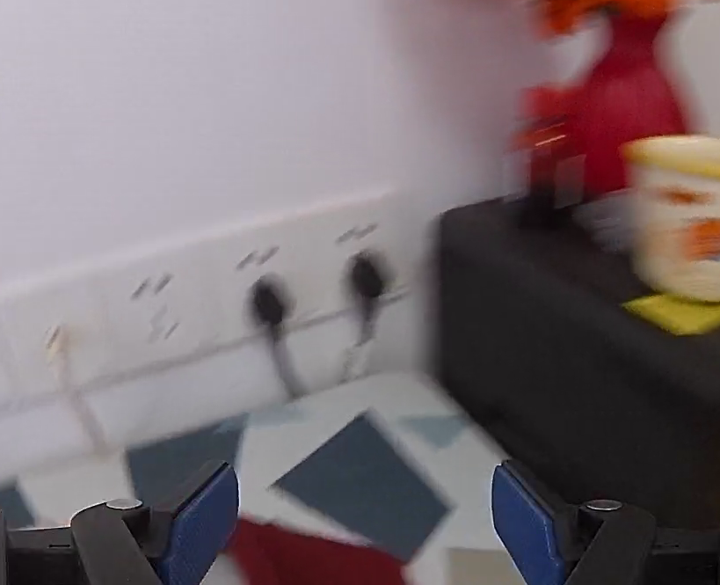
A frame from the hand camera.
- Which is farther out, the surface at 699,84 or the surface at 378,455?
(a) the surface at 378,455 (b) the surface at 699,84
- b
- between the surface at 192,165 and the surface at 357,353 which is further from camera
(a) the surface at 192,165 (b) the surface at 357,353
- b
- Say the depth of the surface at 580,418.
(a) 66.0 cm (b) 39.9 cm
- b
